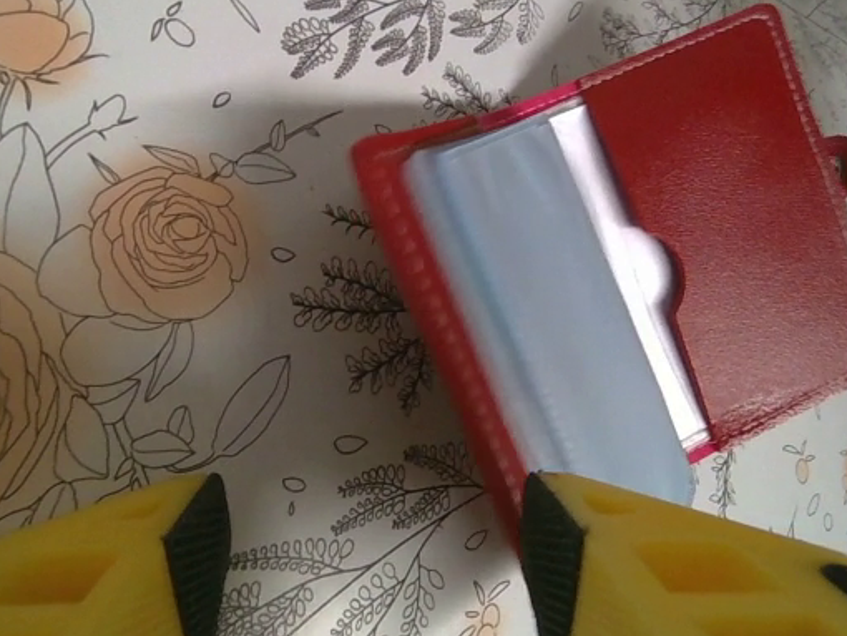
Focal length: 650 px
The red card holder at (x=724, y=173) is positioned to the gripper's right.
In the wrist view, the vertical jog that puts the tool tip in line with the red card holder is 2.4 centimeters up.
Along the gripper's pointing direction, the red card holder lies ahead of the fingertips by 8.2 centimeters.
